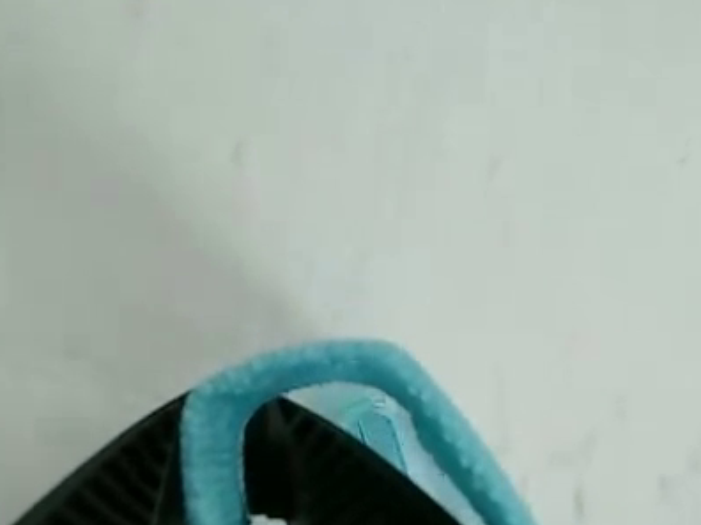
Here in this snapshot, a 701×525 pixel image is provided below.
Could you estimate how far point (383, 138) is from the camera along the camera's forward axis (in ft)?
0.719

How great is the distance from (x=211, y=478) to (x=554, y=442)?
5.89 inches

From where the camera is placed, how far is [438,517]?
0.325ft

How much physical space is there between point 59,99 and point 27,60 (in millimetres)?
12

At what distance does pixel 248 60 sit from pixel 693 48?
0.117 meters

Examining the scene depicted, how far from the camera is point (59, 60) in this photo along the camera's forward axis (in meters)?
0.205

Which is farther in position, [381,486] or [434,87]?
[434,87]

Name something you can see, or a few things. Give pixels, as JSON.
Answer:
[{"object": "pouch", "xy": [432, 412]}]

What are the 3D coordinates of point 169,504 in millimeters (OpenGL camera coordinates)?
(-24, -33, -106)

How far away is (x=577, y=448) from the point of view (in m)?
0.241

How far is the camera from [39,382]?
218mm

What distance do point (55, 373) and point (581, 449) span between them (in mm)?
153

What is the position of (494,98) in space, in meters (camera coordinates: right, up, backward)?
(0.038, 0.044, -0.221)

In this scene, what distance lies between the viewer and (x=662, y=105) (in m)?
0.227

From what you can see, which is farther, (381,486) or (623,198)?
(623,198)

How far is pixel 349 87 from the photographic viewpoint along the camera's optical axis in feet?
0.708

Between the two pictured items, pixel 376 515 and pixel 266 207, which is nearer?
pixel 376 515

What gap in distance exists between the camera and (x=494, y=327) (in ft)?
0.761
